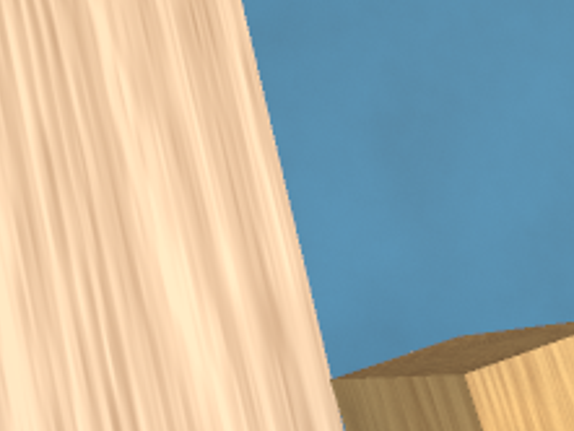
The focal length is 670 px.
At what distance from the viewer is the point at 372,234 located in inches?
10.13

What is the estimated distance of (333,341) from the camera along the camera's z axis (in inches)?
9.47

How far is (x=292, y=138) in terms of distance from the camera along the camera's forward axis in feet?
0.835

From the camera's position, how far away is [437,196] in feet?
0.894
